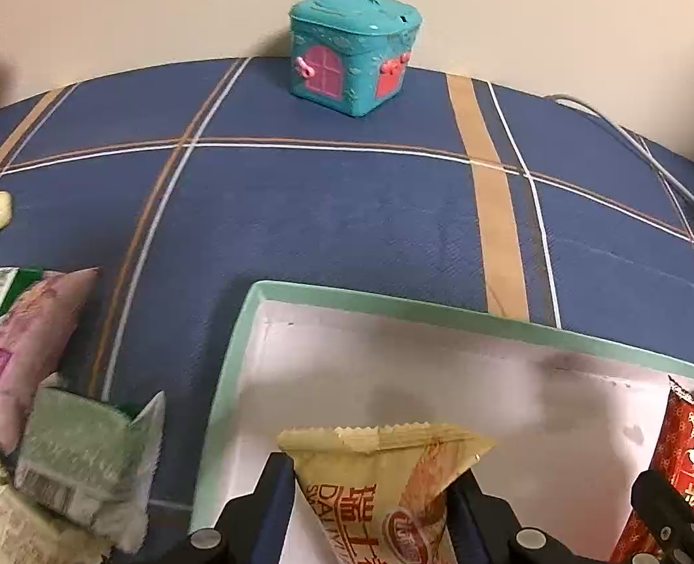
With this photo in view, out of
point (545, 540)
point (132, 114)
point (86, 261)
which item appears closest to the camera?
point (545, 540)

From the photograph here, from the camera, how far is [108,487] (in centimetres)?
12.1

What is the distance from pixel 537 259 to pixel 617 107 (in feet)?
0.997

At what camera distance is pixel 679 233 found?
280mm

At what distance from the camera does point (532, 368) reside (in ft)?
0.616

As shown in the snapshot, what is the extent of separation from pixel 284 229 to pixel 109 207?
4.81 inches

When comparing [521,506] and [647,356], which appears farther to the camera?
[647,356]

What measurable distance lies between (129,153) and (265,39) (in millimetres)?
182

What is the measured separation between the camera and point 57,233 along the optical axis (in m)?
0.217

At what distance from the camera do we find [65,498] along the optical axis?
11.5 cm

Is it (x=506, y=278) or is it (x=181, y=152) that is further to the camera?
(x=181, y=152)

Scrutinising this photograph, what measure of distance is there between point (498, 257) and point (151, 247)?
7.90 inches

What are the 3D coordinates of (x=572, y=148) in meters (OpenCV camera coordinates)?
(0.200, -0.131, 0.314)

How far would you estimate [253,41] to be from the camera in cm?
34.3

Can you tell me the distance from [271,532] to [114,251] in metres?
0.193

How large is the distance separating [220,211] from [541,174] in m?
0.230

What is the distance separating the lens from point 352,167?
10.14 inches

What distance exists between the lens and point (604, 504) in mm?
149

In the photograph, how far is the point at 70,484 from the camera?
0.119m

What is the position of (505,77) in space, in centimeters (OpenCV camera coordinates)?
(15.9, -22.2, 36.2)

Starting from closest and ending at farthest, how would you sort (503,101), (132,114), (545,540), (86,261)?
(545,540), (86,261), (132,114), (503,101)

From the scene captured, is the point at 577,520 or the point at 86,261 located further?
the point at 86,261

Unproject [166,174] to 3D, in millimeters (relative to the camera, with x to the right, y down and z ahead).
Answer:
(-120, -77, 246)
